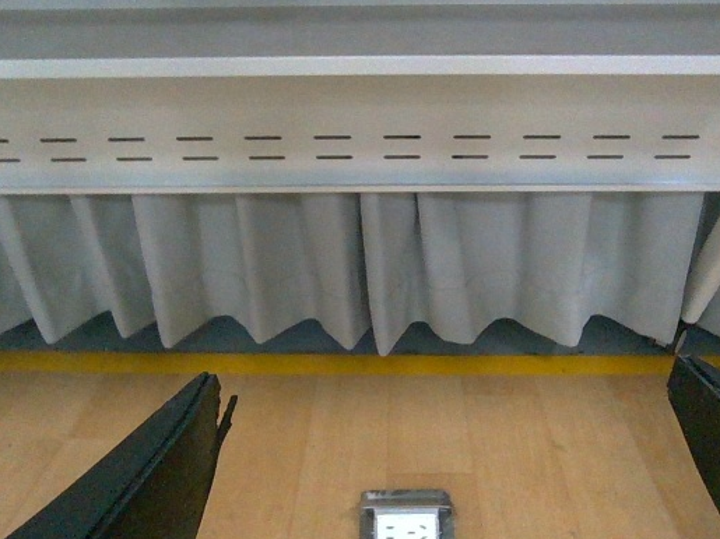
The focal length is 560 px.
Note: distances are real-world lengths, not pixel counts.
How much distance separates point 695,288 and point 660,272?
0.058 meters

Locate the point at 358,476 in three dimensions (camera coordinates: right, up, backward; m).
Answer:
(-0.002, -0.281, -0.762)

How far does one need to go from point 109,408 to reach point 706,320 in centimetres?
96.1

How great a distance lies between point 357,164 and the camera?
29.19 inches

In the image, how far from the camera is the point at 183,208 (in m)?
0.828

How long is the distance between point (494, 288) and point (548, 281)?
88mm

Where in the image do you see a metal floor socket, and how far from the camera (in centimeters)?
(406, 532), 66.4 centimeters

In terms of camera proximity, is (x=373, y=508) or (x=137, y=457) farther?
(x=373, y=508)

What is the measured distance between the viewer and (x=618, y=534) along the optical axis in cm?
67.5

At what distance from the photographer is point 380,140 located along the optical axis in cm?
72.1

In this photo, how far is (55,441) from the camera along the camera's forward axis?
2.708 feet

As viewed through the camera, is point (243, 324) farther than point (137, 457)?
Yes

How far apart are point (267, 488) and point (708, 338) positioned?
0.757 meters

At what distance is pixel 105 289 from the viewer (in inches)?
35.57

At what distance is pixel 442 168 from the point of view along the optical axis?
739 mm

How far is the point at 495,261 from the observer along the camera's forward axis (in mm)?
876

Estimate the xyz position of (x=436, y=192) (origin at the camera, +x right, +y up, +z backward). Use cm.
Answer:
(10.9, 11.0, -78.0)

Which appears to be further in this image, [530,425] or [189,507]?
[530,425]
